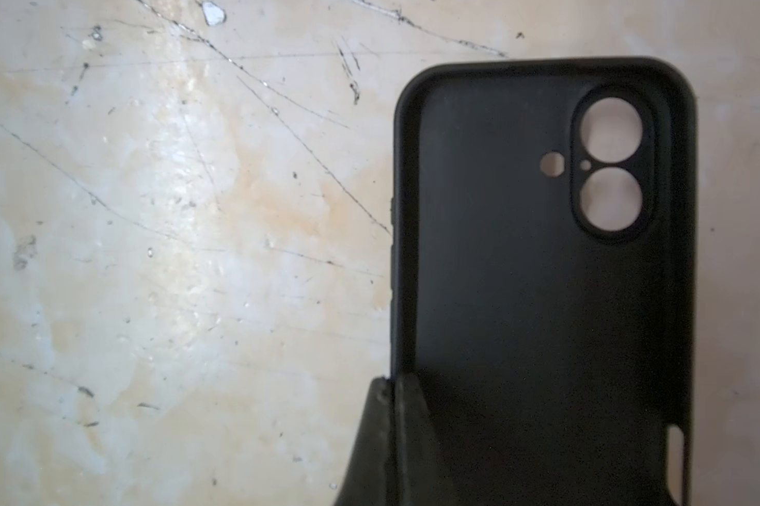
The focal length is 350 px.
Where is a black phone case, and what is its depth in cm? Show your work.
Pixel: (542, 326)
Endpoints: (394, 289), (692, 292)
Apparent size = √((692 - 394)² + (292 - 289)²) = 298 px
Physical size ≈ 9.7 cm
Distance = focal length · physical size / apparent size = 350 · 9.7 / 298 = 11.4 cm
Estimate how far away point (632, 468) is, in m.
0.117
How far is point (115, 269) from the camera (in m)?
0.112
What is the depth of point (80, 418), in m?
0.116
